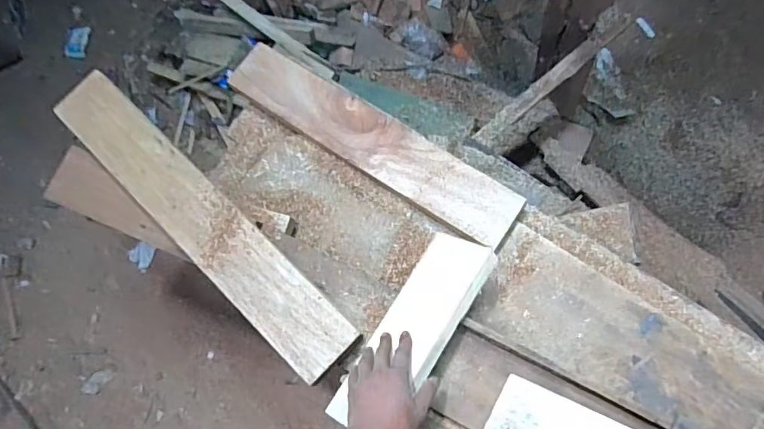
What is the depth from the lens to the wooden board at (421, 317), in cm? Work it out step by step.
Edges: (462, 239), (343, 425)
Physical span across the line of sight ≈ 31.4 cm
Apparent span = √((462 − 343)² + (425 − 239)²) = 221 px
Focal length ≈ 510 px
Depth = focal length × physical span / apparent span = 510 × 31.4 / 221 = 72.5 cm
